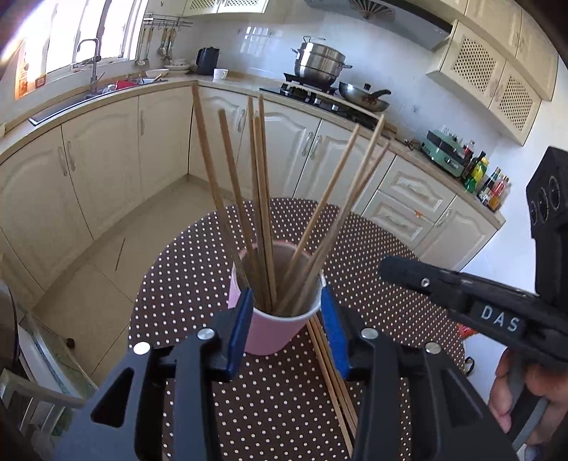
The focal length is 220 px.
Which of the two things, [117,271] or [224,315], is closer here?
[224,315]

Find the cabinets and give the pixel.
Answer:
[99, 160]

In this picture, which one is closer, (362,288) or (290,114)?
(362,288)

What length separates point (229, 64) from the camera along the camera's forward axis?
4.166 ft

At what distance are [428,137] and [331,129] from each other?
2.036 ft

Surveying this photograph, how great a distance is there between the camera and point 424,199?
0.923 m

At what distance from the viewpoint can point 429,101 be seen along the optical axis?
99.5 cm

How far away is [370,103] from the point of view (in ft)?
2.896

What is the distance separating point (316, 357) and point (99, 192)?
1.086 m

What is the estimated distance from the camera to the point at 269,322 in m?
0.151

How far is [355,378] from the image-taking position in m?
0.061

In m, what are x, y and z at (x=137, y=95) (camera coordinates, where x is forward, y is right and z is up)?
(0.656, -0.661, 0.635)

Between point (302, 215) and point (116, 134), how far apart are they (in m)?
0.917

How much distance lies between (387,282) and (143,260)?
1.015 metres

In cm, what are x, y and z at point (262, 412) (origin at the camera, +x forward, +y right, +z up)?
(16.9, -2.3, -17.9)

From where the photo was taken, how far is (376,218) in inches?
42.78

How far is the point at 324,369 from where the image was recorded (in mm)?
220
